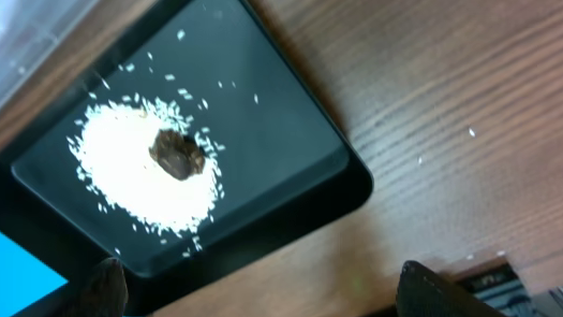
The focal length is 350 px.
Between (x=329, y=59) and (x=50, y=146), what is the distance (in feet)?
0.766

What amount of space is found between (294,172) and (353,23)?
12.1 cm

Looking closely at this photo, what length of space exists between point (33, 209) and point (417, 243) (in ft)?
1.139

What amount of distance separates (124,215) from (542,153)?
34.9 cm

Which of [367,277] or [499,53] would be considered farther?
[367,277]

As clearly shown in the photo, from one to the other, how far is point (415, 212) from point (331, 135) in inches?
4.20

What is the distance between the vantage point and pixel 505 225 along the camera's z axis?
0.314m

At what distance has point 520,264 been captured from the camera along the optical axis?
0.338 m

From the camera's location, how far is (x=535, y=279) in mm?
347

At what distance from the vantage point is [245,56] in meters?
0.238

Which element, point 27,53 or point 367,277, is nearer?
point 27,53

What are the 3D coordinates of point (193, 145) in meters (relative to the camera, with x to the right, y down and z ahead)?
(-0.069, -0.010, 0.268)

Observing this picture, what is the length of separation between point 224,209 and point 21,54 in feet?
0.628

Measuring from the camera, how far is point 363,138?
27.2cm

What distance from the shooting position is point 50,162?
28.2 cm

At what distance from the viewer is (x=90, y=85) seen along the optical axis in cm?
24.6

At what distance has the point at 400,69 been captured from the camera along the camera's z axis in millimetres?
245

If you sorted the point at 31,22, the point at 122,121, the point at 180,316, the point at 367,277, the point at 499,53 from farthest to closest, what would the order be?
the point at 180,316, the point at 367,277, the point at 122,121, the point at 499,53, the point at 31,22

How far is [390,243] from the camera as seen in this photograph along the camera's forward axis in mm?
327

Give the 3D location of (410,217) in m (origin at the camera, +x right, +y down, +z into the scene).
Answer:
(0.111, 0.051, 0.311)

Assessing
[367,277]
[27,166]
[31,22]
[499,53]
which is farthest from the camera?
[367,277]

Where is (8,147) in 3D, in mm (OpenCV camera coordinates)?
(-222, -9, 266)

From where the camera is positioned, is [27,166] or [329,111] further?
[27,166]
